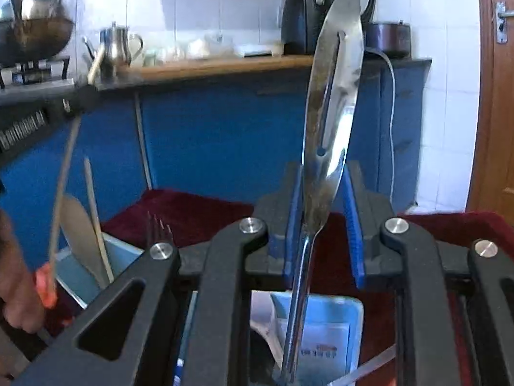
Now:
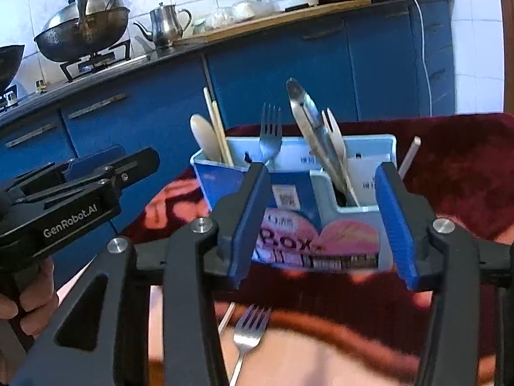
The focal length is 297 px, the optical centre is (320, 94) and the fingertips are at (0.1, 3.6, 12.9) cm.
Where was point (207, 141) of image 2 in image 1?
[82, 241]
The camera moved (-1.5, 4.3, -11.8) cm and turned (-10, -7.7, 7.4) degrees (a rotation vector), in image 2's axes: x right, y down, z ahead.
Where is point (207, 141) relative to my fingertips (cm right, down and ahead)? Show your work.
Same point in image 1: (82, 241)
Lens distortion: too large to triangulate
Estimated depth ≈ 29.1 cm
Right of the camera ≈ -11.7 cm
Down from the camera ≈ 4.9 cm
From the fingertips = (right, down, depth) - fingertips = (-11.7, 4.9, 29.1) - (0.1, 3.6, 12.9) = (-11.8, 1.3, 16.2) cm
Between the fingers? no
